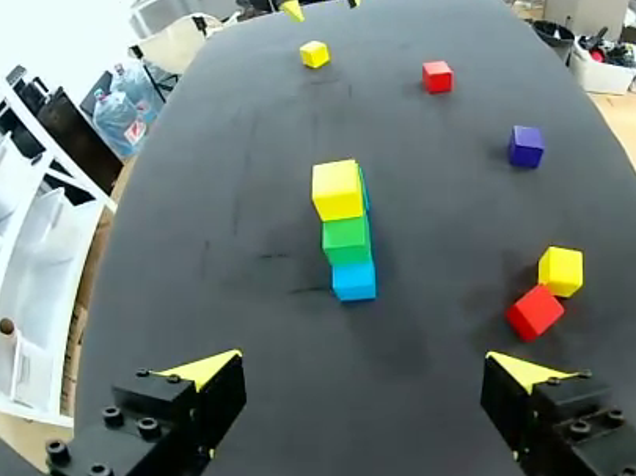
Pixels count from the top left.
Width of the green cube at column 344, row 236 please. (Unit: centimeters) Return JSON. -> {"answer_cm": 3.4}
Which is closer to where the photo was taken from, the green cube at column 344, row 236 or the purple cube at column 526, row 146? Return JSON. -> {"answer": "green cube"}
